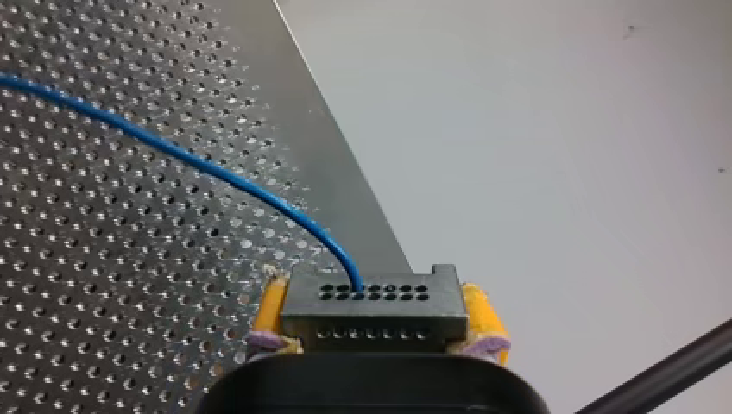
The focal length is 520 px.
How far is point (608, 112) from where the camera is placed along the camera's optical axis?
3.985ft

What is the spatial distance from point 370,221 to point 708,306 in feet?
1.06

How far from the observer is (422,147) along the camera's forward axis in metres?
1.07

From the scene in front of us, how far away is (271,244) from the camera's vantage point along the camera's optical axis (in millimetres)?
421

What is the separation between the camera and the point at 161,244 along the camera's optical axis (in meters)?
0.41

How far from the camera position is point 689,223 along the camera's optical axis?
1.17 m

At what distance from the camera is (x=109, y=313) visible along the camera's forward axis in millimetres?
401

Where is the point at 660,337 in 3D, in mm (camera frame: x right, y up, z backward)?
(263, -104, -469)

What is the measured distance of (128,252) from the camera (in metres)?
0.41

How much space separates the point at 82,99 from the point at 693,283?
56.6 centimetres

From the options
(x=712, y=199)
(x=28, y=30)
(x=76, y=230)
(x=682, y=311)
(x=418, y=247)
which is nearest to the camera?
(x=76, y=230)

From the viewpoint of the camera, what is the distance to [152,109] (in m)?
0.44

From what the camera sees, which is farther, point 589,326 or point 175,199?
point 589,326

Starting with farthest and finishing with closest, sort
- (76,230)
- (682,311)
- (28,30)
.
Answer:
(682,311) > (28,30) > (76,230)

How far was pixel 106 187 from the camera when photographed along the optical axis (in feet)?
1.38

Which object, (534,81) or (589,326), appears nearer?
(589,326)

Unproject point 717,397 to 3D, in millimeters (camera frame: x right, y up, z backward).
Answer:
(307, -155, -456)

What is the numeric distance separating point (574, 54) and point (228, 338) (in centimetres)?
113.2

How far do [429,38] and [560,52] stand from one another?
35.9 cm

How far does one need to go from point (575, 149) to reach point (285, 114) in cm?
91.9

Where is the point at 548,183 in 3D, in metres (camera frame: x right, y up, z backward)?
(0.397, 0.084, -1.150)

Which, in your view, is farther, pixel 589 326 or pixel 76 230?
pixel 589 326

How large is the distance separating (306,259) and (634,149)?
3.427 ft
